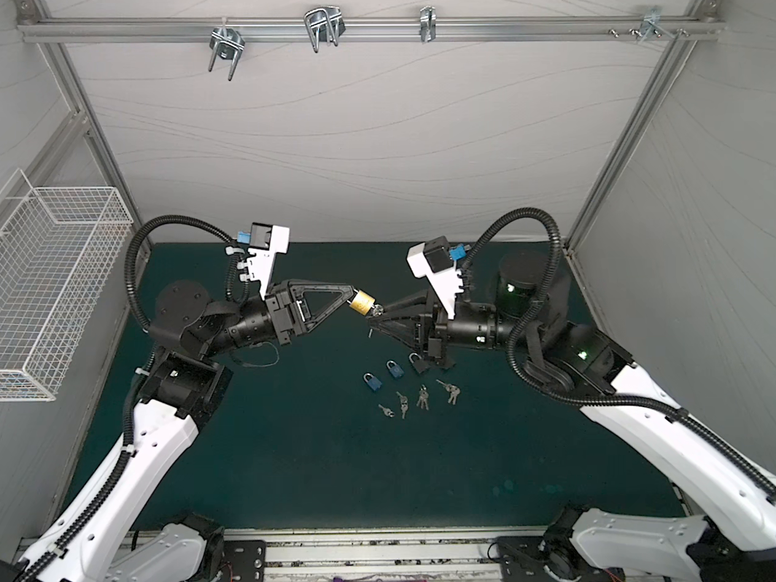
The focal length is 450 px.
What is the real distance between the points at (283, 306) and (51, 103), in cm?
73.3
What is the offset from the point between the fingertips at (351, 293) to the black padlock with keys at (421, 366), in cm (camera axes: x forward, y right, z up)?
43.0, 16.3, -16.9
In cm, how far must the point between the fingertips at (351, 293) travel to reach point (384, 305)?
4.6
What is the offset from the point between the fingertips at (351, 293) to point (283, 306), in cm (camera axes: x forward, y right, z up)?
-5.3, -7.9, -1.3
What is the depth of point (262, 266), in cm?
55.0
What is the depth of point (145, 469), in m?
0.45
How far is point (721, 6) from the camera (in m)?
0.80
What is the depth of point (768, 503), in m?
0.40
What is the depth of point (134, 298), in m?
0.45
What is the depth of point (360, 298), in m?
0.57
